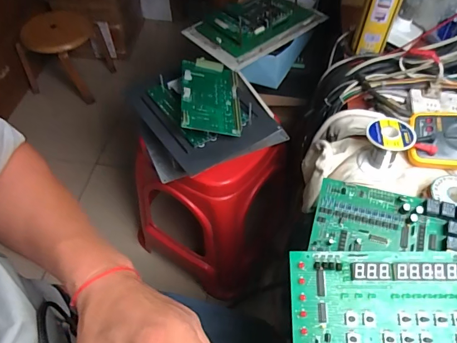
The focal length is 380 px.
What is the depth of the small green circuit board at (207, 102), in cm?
80.3
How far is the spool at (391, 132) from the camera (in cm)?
53.4
